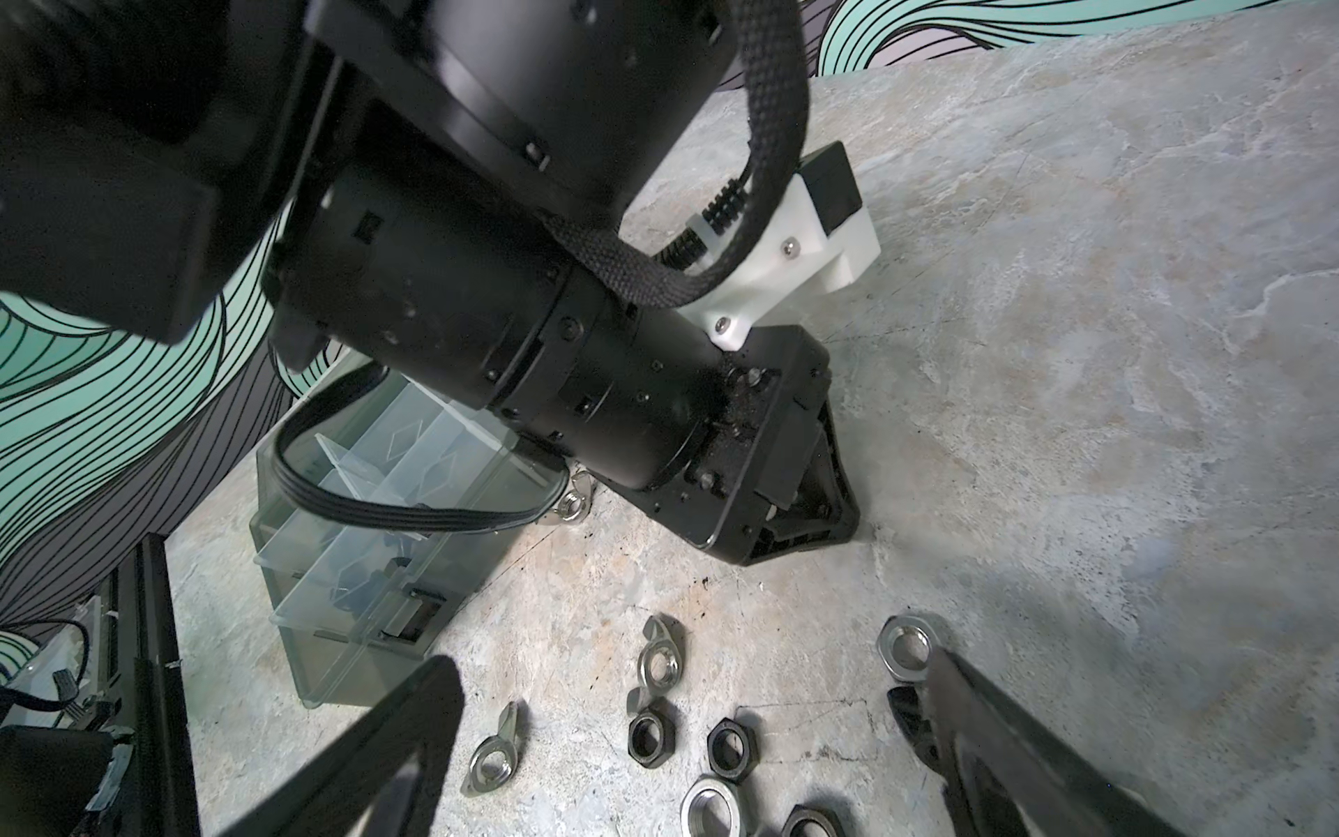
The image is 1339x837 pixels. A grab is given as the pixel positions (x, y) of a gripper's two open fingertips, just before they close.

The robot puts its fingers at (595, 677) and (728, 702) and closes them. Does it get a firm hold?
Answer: No

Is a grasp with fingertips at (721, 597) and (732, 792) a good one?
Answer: No

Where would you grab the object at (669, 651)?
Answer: [[653, 791], [660, 605]]

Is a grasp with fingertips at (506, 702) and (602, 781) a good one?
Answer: No

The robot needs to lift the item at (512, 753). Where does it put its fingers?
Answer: [[461, 716], [546, 795]]

